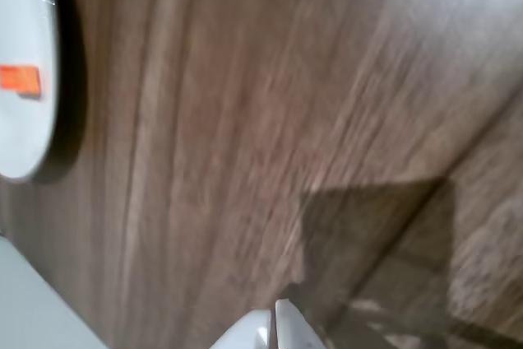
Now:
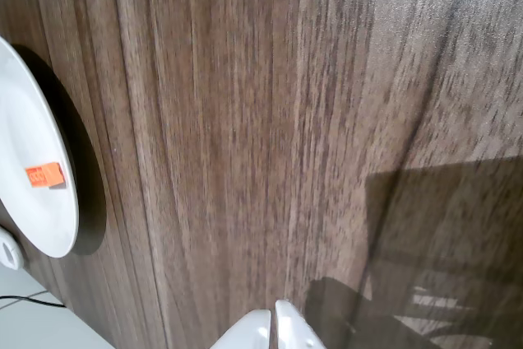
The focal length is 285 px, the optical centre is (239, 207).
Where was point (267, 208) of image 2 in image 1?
[285, 176]
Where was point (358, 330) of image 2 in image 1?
[344, 320]
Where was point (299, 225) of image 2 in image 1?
[316, 202]
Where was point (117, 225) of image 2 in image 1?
[93, 157]
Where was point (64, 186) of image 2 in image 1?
[38, 99]
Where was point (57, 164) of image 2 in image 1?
[37, 70]
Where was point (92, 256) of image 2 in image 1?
[51, 186]
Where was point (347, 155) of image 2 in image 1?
[399, 137]
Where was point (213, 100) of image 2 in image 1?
[259, 37]
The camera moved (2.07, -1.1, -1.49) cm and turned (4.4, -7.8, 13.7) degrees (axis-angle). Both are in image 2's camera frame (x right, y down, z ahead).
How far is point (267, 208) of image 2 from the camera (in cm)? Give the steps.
In image 1: (285, 176)
Lens distortion: small
Without the rotation = (285, 176) rotated by (-4.4, 7.8, -13.7) degrees = (319, 182)
Parallax in x = 319 − 267 = 52 px
Pixels from centre = 319 − 239 = 80 px
Depth = (focal length × move right − pixels from centre × move ahead) / parallax = (285 × 2.07 − 80 × (-1.49)) / 52 = (589.95 − (-119.2)) / 52 = 709.15 / 52 = 13.6 cm
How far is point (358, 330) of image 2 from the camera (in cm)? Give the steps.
In image 1: (344, 320)
Lens distortion: small
Without the rotation = (344, 320) rotated by (-4.4, 7.8, -13.7) degrees = (425, 319)
Parallax in x = 425 − 358 = 67 px
Pixels from centre = 425 − 239 = 186 px
Depth = (focal length × move right − pixels from centre × move ahead) / parallax = (285 × 2.07 − 186 × (-1.49)) / 67 = (589.95 − (-277.14)) / 67 = 867.09 / 67 = 12.9 cm
